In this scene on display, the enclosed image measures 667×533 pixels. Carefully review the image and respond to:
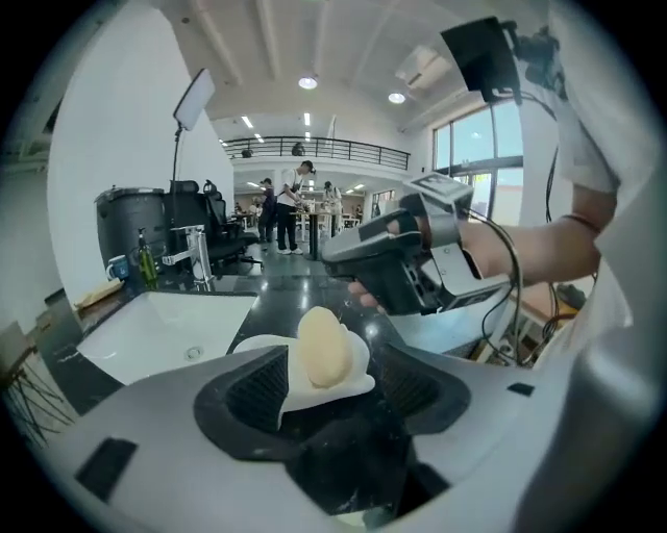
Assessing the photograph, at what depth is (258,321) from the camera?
28.2cm

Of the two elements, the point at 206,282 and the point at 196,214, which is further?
the point at 196,214

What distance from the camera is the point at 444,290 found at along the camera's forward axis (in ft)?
0.40

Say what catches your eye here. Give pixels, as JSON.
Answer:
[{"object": "soap", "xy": [323, 346]}]

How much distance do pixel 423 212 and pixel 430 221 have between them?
13 mm

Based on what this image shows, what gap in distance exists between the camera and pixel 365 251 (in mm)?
153

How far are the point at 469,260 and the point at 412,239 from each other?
60 millimetres

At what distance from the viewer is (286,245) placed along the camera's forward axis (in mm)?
3033

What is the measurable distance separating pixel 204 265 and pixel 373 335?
0.52m

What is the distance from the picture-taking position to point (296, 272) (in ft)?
7.29

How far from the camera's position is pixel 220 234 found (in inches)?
62.61

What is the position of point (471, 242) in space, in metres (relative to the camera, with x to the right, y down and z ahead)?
(0.139, -0.029, 0.133)

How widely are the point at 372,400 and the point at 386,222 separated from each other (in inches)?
8.18

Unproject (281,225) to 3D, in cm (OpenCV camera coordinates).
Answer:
(-100.7, -81.2, 274.1)

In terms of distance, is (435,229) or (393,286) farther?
(393,286)

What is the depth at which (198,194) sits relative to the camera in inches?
52.30

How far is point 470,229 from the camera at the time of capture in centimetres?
13.6

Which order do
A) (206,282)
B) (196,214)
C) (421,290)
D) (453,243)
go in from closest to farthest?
1. (453,243)
2. (421,290)
3. (206,282)
4. (196,214)
